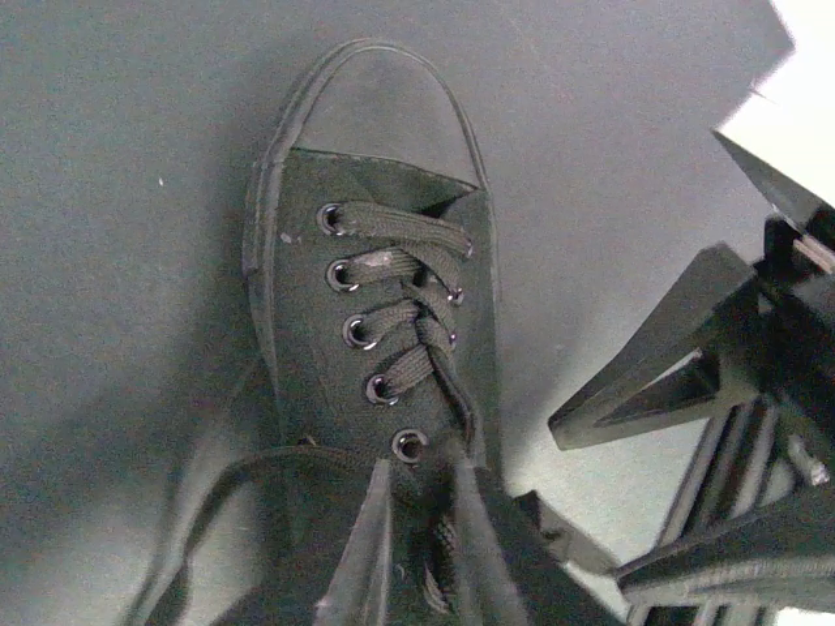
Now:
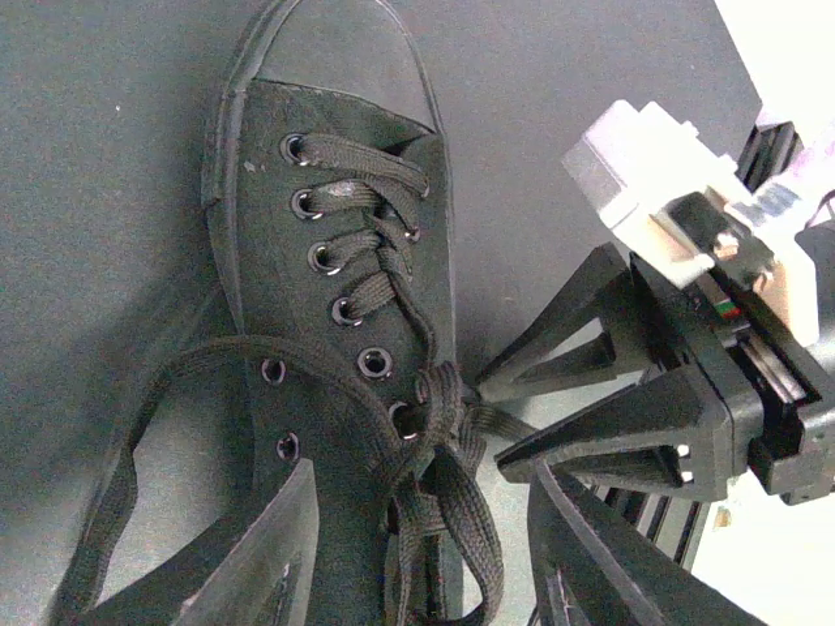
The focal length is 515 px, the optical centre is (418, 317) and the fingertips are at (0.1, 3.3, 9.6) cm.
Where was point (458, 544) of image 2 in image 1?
out of view
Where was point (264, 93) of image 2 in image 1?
[301, 163]
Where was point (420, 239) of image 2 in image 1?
[464, 301]
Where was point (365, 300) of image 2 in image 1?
[402, 377]
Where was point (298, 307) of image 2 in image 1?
[331, 385]
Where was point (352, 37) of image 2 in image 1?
[392, 99]
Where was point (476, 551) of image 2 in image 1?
out of view
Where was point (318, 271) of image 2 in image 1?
[353, 347]
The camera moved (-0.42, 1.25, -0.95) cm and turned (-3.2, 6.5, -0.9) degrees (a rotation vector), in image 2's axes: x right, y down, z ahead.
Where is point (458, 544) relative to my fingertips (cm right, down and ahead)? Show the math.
In image 1: out of view, so can't triangulate
Depth by eye ≈ 11.3 cm
Right of the camera = (x - centre x) × depth / focal length = (458 - 418) × 11.3 / 515 = 0.9 cm
Down from the camera = (y - centre y) × depth / focal length = (544 - 317) × 11.3 / 515 = 5.0 cm
From the fingertips = (right, down, depth) - fingertips = (0.9, 5.0, 11.3) - (0.1, 3.3, 9.6) = (0.8, 1.7, 1.7) cm
If I closed now, would that point be between the fingertips? no
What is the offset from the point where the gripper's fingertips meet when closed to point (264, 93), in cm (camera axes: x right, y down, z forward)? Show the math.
In image 1: (301, 163)
Lens distortion: small
Without the rotation = (301, 163) rotated by (3.2, -6.5, 0.9) degrees = (238, 123)
Parallax in y = 123 - 93 = 30 px
Pixels from centre = 123 - 317 = -194 px
Depth = (focal length × move down - pixels from centre × move ahead) / parallax = (515 × 1.25 - (-194) × (-0.95)) / 30 = (643.75 - 184.3) / 30 = 459.45 / 30 = 15.3 cm
Right of the camera = (x - centre x) × depth / focal length = (264 - 418) × 15.3 / 515 = -4.6 cm
Down from the camera = (y - centre y) × depth / focal length = (93 - 317) × 15.3 / 515 = -6.7 cm
From the fingertips = (right, down, depth) - fingertips = (-4.6, -6.7, 15.3) - (0.1, 3.3, 9.6) = (-4.7, -10.0, 5.7) cm
If I closed now, would that point be between the fingertips? no
